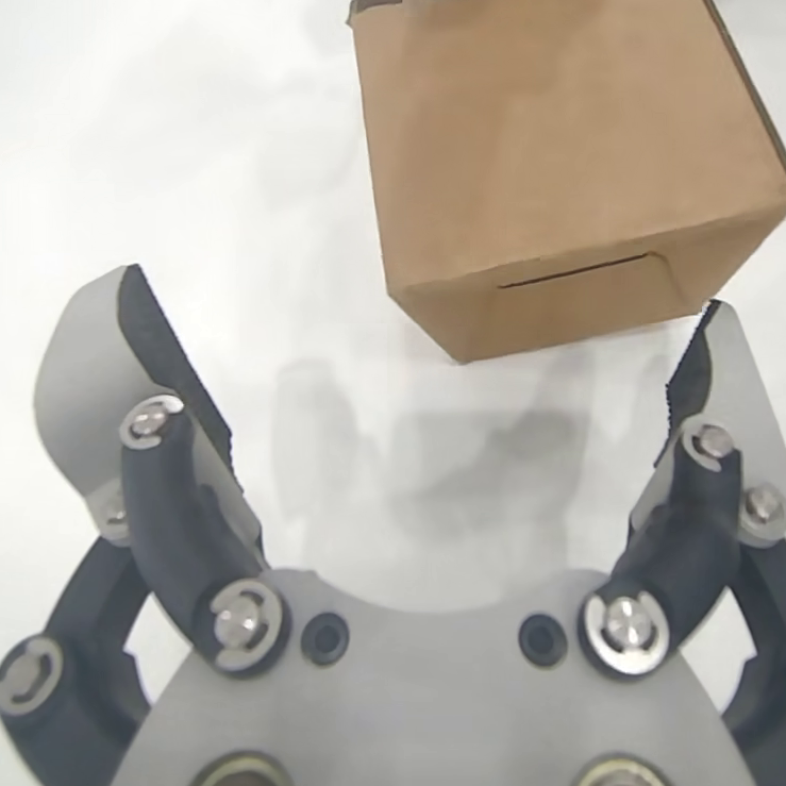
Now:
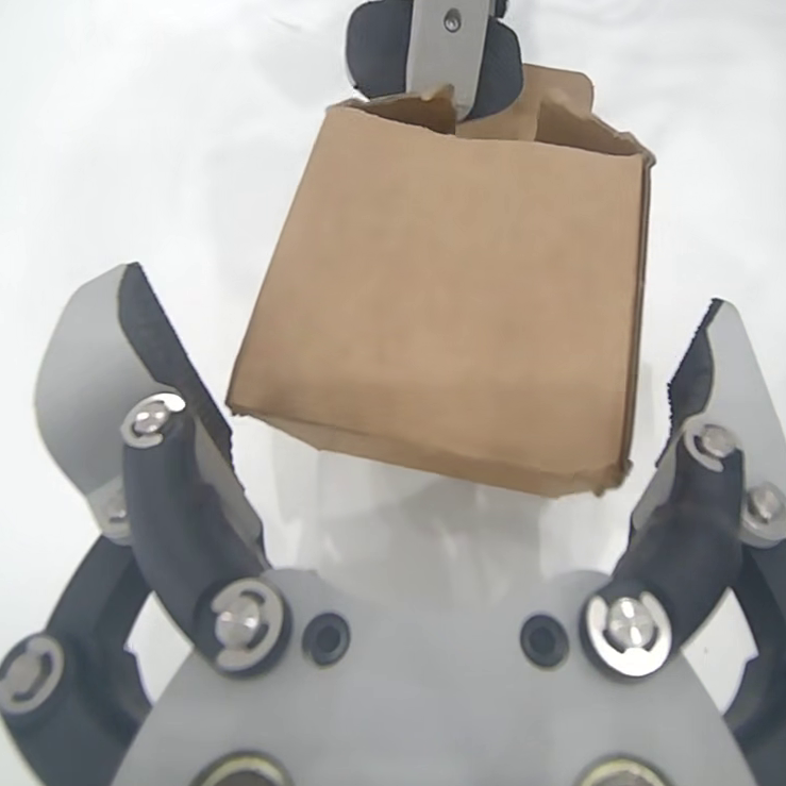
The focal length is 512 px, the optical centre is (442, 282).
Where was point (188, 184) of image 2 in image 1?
[218, 131]
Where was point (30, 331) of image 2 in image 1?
[63, 266]
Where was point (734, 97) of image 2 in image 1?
[777, 54]
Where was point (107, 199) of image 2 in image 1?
[141, 144]
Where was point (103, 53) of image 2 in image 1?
[142, 6]
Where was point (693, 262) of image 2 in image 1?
hidden
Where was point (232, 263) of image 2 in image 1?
[256, 206]
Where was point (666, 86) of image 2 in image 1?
hidden
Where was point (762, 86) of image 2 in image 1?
out of view
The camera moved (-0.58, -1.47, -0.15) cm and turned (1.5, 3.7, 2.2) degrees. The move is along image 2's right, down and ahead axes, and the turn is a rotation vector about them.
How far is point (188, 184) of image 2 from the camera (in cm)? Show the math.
Match in image 1: (218, 131)
Lens distortion: small
With the camera's turn undone = (218, 131) rotated by (-1.5, -3.7, -2.2) degrees = (174, 150)
Parallax in y = 150 - 184 = -34 px
Pixels from centre = 150 - 282 = -132 px
Depth = (focal length · move down - pixels from centre · move ahead) / parallax = (512 · (-1.47) - (-132) · (-0.15)) / (-34) = (-752.64 - 19.8) / (-34) = -772.44 / (-34) = 22.7 cm
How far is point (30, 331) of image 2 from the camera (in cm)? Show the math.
Match in image 1: (63, 266)
Lens distortion: too large to triangulate
Depth ≈ 19.7 cm
